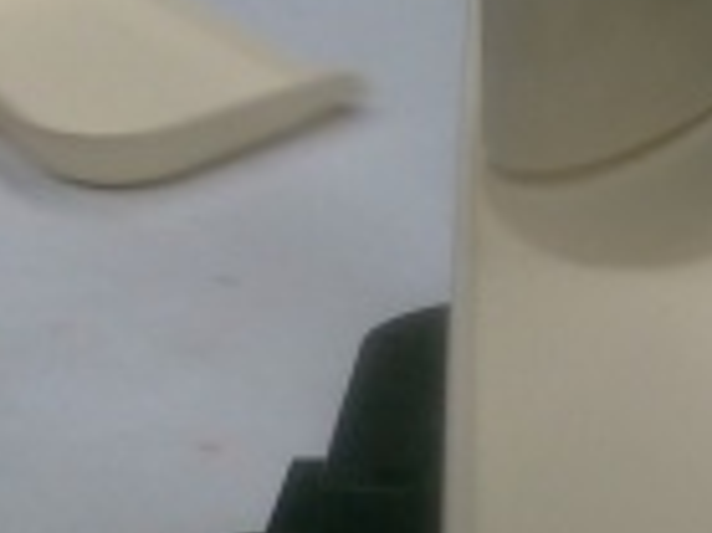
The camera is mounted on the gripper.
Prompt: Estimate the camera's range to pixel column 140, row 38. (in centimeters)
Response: 42.1 centimeters.

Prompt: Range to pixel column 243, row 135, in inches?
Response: 13.8 inches.

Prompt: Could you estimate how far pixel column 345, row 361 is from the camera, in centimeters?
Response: 27.5 centimeters.

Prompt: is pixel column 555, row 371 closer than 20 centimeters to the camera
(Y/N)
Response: Y.

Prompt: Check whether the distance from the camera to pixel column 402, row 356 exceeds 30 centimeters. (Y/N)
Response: N.

